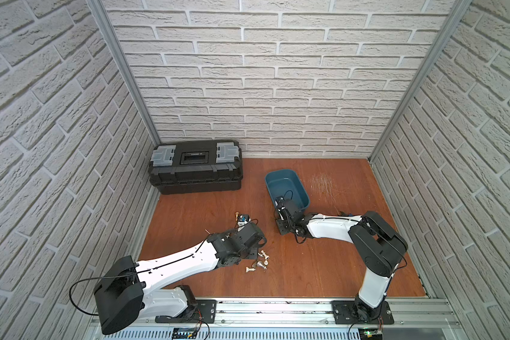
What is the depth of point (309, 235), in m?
0.69
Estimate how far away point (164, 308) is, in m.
0.56
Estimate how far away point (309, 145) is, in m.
1.22
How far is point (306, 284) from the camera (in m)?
0.82
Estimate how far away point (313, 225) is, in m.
0.66
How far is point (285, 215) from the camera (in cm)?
77.5
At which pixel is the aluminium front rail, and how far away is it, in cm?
(235, 313), 77.0 cm
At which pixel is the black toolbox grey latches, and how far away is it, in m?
(204, 166), 0.954 m
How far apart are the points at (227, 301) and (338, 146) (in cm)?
94.3
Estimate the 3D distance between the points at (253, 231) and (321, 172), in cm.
67.9
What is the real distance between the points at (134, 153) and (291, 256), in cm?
81.1
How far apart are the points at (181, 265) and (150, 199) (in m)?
0.73
